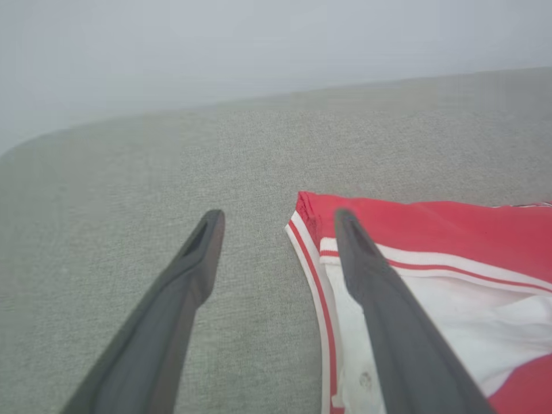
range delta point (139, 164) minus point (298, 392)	14.6 cm
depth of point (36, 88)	51.4 cm
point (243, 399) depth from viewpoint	16.5 cm
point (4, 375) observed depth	18.3 cm
